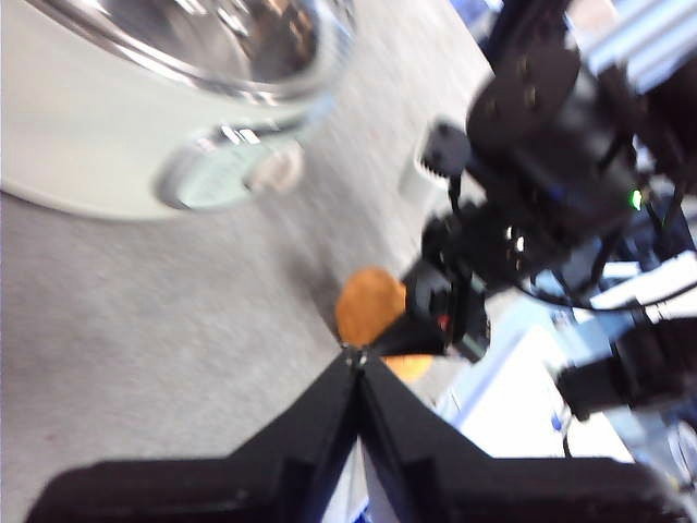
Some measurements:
measured depth of the spot at [81, 342]: 261 mm
the spot at [31, 389] range from camera: 238 mm
farther of the spot at [647, 314] and the spot at [382, 132]: the spot at [382, 132]
